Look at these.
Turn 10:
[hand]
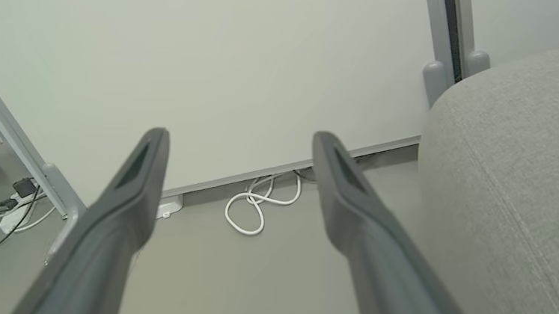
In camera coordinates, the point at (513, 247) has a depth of 27.9 centimetres.
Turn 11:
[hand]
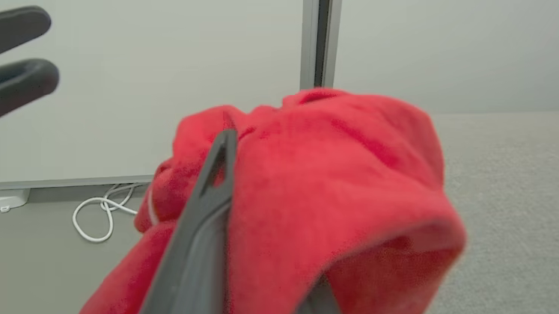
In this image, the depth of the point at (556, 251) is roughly 28.9 centimetres.
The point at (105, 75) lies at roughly 70.5 centimetres from the camera.
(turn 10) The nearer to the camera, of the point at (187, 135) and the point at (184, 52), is the point at (184, 52).
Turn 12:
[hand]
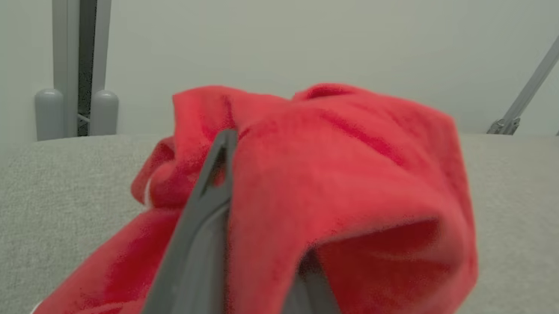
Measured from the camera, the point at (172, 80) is 56.3 centimetres away.
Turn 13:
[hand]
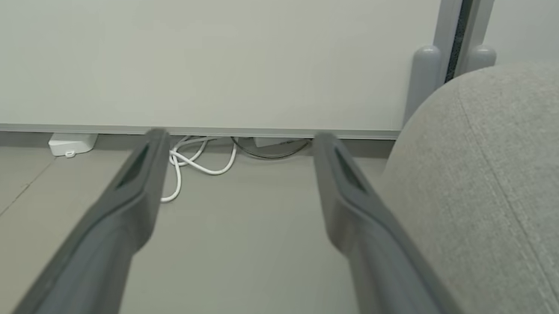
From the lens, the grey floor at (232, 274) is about 55.5 centimetres away.
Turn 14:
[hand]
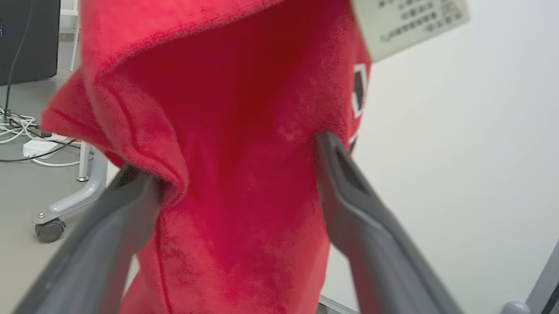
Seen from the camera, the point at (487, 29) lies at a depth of 57.4 centimetres.
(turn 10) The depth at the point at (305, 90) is 77.1 centimetres.
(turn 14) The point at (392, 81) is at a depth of 64.6 centimetres.
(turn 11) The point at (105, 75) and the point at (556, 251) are 73.5 centimetres apart.
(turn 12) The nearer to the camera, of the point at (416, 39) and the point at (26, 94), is the point at (26, 94).
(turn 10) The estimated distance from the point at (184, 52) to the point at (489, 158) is 58.8 centimetres.
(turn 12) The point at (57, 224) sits 22.5 centimetres from the camera.
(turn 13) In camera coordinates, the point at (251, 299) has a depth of 52.8 centimetres.
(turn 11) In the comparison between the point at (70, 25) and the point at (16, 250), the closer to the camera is the point at (70, 25).
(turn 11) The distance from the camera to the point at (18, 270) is 70.2 centimetres.
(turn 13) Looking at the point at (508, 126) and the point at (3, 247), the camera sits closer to the point at (508, 126).
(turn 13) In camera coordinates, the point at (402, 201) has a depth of 29.0 centimetres.
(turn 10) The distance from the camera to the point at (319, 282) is 70.3 centimetres.
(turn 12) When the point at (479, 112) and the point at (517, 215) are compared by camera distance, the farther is the point at (479, 112).
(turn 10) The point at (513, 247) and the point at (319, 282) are 46.5 centimetres apart.
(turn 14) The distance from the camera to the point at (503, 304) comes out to 69.1 centimetres.
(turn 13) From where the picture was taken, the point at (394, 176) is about 33.0 centimetres away.
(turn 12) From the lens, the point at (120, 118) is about 56.8 centimetres away.
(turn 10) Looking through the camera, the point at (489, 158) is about 34.0 centimetres away.
